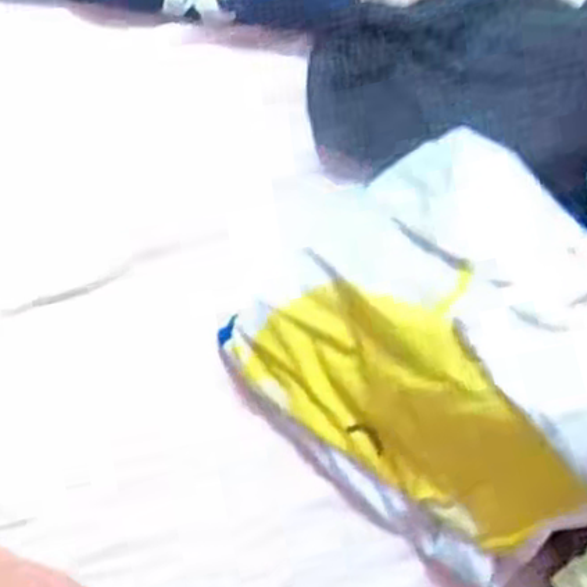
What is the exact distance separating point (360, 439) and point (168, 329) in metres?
0.12

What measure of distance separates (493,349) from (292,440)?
0.13 m

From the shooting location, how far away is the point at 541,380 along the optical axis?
0.47 meters

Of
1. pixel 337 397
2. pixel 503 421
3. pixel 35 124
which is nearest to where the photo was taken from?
pixel 503 421

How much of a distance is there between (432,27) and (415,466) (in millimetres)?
284

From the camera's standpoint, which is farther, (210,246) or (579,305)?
(210,246)

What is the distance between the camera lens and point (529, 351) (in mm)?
476

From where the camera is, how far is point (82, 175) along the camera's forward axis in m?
0.57

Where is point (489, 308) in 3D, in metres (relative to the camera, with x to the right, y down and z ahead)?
(0.095, 0.007, 0.483)

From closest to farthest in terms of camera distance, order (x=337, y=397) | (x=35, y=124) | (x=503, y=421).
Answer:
(x=503, y=421) < (x=337, y=397) < (x=35, y=124)

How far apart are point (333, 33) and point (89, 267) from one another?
0.22 meters

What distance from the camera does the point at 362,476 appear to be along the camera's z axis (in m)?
0.53

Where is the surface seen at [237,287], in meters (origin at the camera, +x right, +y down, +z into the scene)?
(-0.033, -0.003, 0.555)

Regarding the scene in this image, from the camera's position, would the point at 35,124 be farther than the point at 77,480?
Yes

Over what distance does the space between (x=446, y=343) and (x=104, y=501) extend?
203 mm

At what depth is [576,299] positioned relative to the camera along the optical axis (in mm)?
485

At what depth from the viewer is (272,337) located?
1.721 feet

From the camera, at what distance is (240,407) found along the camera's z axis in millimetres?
543

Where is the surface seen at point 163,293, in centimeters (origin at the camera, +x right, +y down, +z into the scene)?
(-7.6, 0.0, 55.3)

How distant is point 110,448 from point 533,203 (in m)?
0.26

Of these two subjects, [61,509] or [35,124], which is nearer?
[61,509]

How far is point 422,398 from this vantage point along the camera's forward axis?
49.5 cm

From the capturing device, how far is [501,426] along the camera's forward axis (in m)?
0.48
